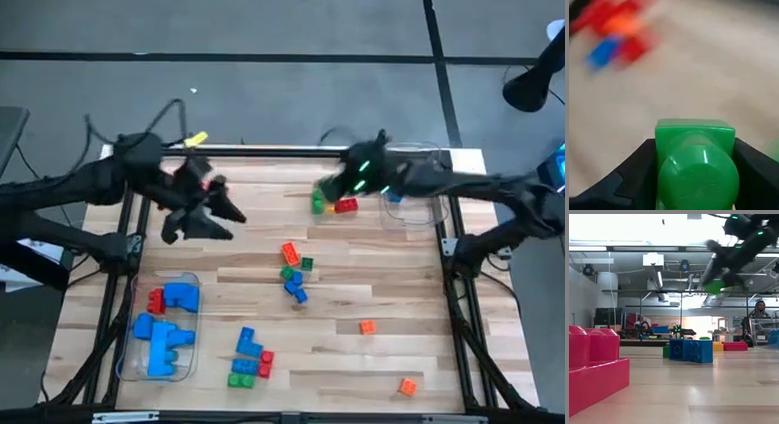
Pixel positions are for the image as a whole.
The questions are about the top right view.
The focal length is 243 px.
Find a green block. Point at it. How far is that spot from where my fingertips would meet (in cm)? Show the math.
Where the fingertips would meet: at (695, 147), depth ≈ 10.9 cm
Green block: at (695, 174), depth ≈ 7.4 cm
Forward = object depth − fingertip depth = 7.4 − 10.9 = -3.5 cm
Right of the fingertips ≈ -0.3 cm
Down from the fingertips ≈ 0.2 cm
Total distance = √(forward² + right² + down²) = √((-3.5)² + (-0.3)² + 0.2²) = 3.5 cm
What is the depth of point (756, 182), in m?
0.072
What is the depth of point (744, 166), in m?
0.081
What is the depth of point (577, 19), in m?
0.543
